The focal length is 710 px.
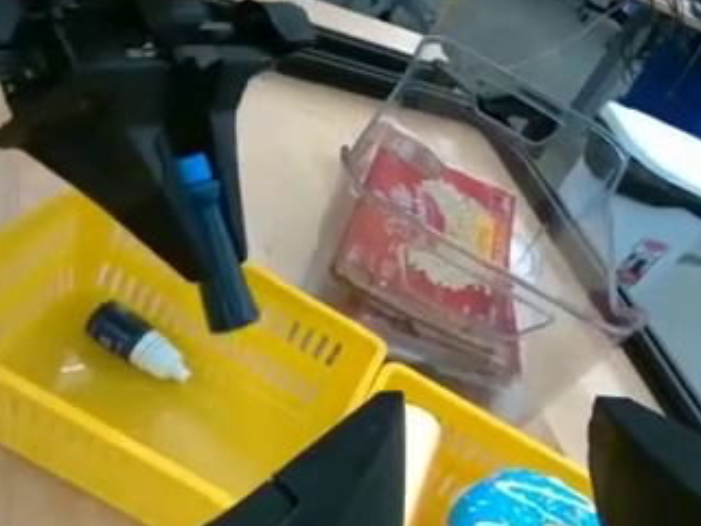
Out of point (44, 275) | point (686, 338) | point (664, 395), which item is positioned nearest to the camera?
point (44, 275)

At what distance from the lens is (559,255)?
0.517m

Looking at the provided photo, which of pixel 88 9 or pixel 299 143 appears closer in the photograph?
pixel 88 9

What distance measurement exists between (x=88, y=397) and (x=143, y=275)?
6.1 cm

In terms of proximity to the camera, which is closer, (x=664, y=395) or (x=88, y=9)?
(x=88, y=9)

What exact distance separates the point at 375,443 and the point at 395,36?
0.732 meters

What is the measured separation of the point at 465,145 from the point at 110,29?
0.429m

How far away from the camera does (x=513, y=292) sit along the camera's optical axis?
384 mm

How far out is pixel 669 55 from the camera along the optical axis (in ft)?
9.157

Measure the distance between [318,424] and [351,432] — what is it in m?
0.250

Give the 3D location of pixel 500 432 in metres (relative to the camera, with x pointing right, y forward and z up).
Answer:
(0.067, 0.307, -0.075)

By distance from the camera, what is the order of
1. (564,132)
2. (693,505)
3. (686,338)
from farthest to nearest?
(686,338), (564,132), (693,505)

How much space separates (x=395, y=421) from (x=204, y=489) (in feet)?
0.519

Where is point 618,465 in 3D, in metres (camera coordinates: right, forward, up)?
(0.035, 0.087, -0.026)

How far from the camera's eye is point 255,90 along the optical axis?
0.562 metres

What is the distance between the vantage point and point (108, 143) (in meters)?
0.240

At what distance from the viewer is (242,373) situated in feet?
1.114

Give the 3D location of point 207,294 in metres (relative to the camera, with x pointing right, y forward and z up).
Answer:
(-0.050, 0.260, -0.012)

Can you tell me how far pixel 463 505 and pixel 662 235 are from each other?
1.667 metres

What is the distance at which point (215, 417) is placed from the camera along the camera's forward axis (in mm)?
322

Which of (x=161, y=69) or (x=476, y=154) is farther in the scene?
(x=476, y=154)

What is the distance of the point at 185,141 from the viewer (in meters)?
0.271

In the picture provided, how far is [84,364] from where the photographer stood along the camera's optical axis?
317mm
